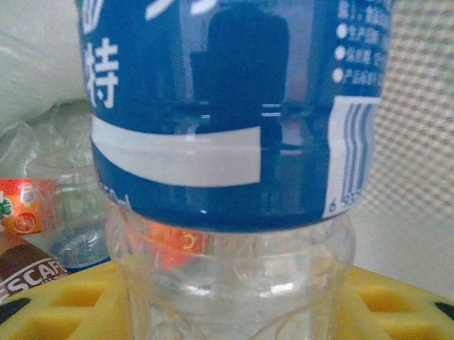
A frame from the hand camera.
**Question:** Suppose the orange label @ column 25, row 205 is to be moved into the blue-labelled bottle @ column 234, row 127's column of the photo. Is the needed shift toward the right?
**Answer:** Yes.

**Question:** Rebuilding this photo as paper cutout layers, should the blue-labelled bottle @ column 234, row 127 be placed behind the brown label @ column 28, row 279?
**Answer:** No.

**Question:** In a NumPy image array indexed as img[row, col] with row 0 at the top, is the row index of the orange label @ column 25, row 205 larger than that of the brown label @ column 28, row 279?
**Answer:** No.

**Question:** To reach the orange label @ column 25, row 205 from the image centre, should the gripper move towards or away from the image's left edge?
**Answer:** Towards.

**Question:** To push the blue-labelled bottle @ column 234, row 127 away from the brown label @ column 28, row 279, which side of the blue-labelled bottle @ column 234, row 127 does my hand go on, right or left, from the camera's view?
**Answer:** Left.

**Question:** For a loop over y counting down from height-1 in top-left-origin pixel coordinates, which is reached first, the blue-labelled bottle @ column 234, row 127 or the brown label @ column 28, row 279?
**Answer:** The brown label.

